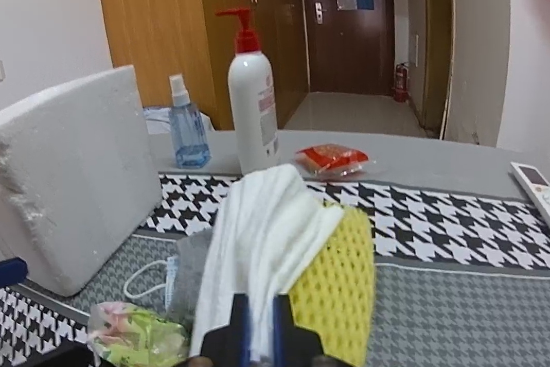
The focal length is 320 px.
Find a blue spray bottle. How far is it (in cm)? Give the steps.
Position in the image: (187, 129)
Edge pixels: (170, 124), (202, 119)
Apparent span = sqrt((202 - 170)^2 + (124 - 119)^2) = 32 px
Actual span: about 4.3 cm
Depth = focal length * actual span / apparent span = 320 * 4.3 / 32 = 43.0 cm
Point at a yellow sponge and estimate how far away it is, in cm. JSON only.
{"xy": [336, 283], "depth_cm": 13.5}
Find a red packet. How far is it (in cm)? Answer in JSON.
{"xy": [329, 160], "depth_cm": 35.0}
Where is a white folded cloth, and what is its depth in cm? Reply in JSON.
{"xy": [255, 227], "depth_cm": 14.7}
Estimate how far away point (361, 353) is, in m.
0.120
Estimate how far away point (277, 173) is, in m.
0.172
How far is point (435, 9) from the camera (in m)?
1.793
